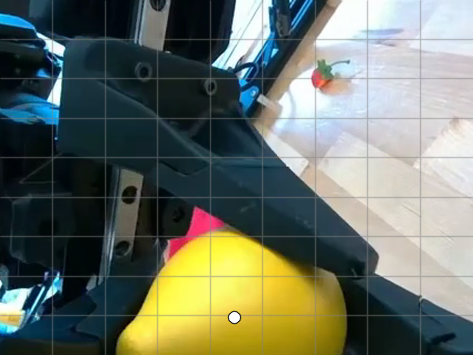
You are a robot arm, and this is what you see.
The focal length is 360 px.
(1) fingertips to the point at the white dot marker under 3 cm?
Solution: nope
